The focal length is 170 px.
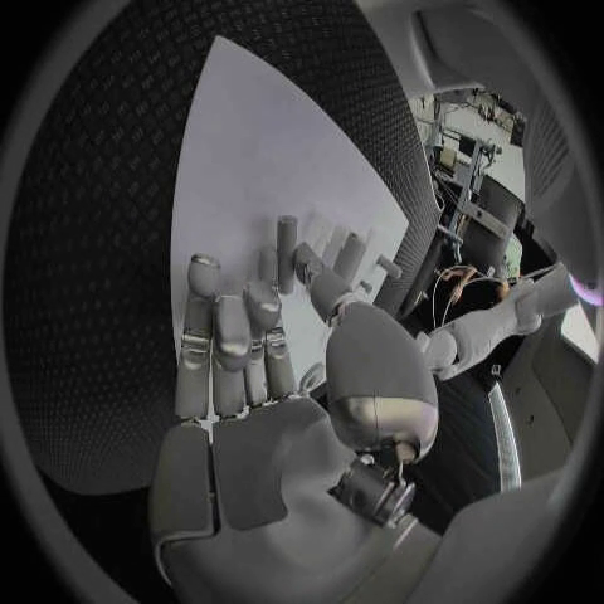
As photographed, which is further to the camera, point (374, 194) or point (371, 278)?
point (371, 278)

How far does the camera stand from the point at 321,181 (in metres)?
0.134

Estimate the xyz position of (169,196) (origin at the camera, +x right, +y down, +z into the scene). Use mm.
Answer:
(-78, -51, 77)

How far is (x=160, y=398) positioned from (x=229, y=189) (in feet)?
0.600

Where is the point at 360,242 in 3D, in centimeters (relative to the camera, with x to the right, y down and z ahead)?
(6.5, -4.8, 16.2)

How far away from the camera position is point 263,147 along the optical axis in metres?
0.095

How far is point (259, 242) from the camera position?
0.422ft

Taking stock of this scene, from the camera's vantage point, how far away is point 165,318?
0.109 m

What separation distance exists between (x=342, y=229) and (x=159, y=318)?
18.1 centimetres

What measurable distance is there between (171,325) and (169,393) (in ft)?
0.255

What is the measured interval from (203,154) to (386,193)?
0.228m

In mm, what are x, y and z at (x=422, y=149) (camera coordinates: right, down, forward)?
(228, -222, 209)

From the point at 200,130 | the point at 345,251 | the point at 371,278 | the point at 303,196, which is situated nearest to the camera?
the point at 200,130

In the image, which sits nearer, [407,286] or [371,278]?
[371,278]

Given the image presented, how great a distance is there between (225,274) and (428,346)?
48.9cm

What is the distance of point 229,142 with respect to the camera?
0.082 metres

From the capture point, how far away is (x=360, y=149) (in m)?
0.140

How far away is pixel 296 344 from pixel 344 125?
21.8 cm

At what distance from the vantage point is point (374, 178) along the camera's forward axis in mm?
171

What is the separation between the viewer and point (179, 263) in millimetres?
98

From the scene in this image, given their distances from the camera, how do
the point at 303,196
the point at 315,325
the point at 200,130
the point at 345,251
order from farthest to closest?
the point at 315,325
the point at 345,251
the point at 303,196
the point at 200,130

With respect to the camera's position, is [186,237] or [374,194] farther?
[374,194]

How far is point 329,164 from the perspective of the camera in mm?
129
